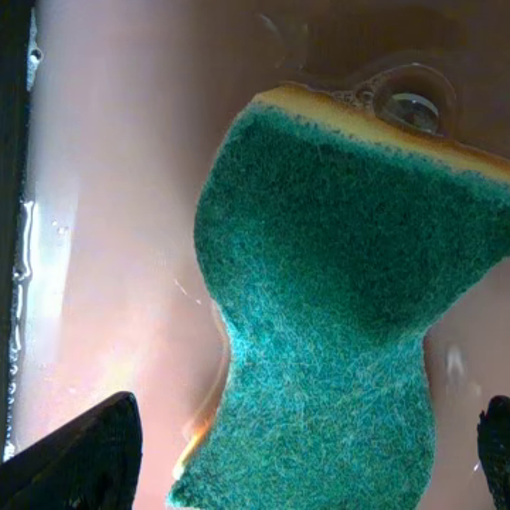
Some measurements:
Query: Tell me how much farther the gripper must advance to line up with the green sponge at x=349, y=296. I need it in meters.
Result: Approximately 0.015 meters.
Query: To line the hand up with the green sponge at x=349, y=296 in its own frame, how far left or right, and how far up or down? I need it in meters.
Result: Right by 0.009 meters / up by 0.020 meters.
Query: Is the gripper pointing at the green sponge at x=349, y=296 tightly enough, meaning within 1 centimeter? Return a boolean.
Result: False
